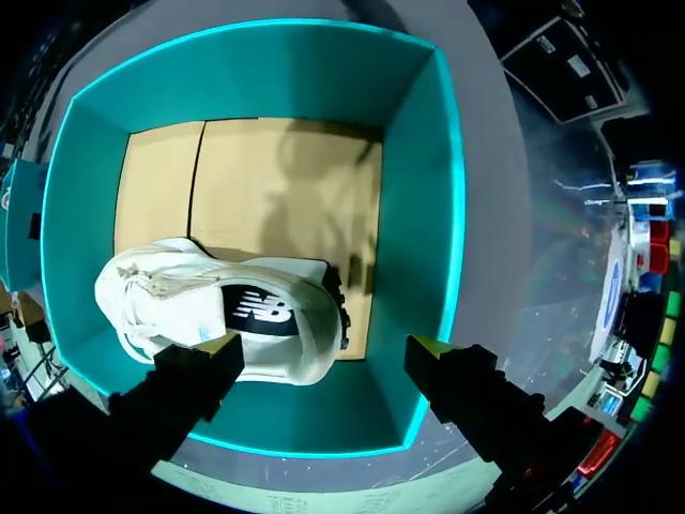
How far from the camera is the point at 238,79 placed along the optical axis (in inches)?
5.69

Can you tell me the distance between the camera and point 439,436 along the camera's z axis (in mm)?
285

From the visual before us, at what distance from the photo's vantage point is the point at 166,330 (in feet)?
0.480

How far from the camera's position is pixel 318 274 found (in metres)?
0.221

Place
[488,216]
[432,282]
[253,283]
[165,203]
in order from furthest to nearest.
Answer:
1. [488,216]
2. [165,203]
3. [253,283]
4. [432,282]

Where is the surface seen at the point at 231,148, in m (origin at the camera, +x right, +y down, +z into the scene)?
(-0.117, -0.123, 0.217)

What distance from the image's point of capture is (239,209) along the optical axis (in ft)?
0.736

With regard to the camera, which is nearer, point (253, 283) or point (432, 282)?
point (432, 282)

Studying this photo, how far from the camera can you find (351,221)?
238 mm

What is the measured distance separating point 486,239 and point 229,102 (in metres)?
0.359

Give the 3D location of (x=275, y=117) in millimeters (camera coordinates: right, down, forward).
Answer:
(-68, -159, 218)

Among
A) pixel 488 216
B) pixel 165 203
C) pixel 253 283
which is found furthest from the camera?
pixel 488 216

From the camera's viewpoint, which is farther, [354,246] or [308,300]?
[354,246]

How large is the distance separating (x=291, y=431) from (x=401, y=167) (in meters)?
0.232

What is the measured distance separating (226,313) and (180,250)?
8.5 cm

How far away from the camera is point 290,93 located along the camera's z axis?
174 mm

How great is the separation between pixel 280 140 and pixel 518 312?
43.9 cm

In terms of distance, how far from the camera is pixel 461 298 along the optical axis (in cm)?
26.6

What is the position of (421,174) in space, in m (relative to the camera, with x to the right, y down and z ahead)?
(0.061, -0.059, 0.145)

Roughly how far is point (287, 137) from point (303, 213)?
9.0 centimetres

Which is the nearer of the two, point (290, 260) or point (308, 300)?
point (308, 300)

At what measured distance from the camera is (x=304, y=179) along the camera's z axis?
0.753 feet

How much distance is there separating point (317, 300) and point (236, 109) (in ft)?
0.719
